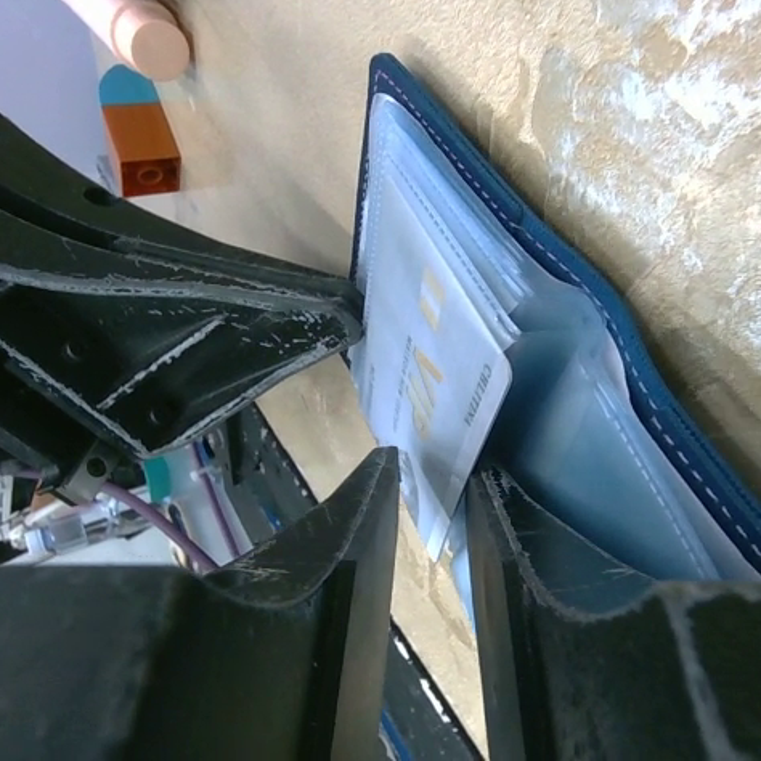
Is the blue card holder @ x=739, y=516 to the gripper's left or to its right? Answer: right
